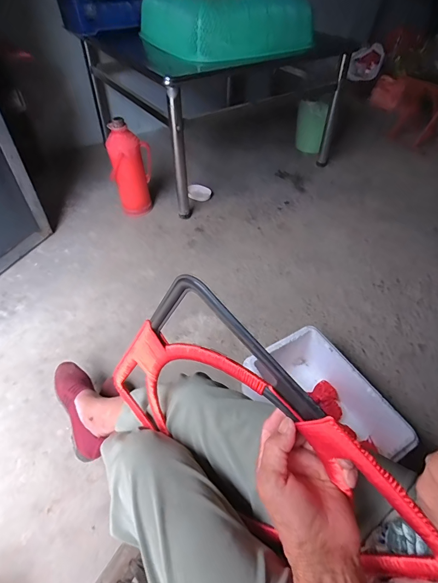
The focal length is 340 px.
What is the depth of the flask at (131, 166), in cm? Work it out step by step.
Edge pixels: (120, 117), (138, 215)
True span ≈ 41.4 cm
Span in the image = √((138 - 120)² + (215 - 117)²) = 100 px
Distance = focal length · true span / span in the image = 340 · 41.4 / 100 = 140.8 cm
